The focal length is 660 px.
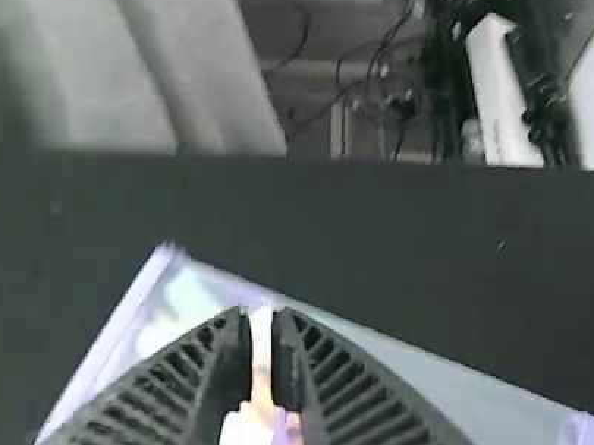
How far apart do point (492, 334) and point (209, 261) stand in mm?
140

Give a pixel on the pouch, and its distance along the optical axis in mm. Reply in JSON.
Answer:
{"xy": [484, 403], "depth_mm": 295}

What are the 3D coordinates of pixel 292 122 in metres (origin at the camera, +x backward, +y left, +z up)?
(-1.238, 0.008, 0.188)

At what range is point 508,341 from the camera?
1.016 ft

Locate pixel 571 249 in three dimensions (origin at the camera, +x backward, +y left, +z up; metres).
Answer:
(-0.330, -0.136, -0.013)

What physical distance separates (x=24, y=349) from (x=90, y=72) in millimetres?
262

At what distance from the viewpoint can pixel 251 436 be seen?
0.29 m

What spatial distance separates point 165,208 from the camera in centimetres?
34.7

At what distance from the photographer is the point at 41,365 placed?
12.22 inches

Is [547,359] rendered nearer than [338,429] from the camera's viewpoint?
No

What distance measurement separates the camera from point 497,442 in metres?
0.29

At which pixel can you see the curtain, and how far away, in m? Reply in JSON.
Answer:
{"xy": [15, 8], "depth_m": 0.457}

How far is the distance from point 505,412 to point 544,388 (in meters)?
0.02

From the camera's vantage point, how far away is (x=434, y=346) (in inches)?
12.19

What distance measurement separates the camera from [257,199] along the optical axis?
348mm

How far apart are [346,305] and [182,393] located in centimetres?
21.9

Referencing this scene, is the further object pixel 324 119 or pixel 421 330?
pixel 324 119

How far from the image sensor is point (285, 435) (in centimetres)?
28.7

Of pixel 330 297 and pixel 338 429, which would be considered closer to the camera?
pixel 338 429
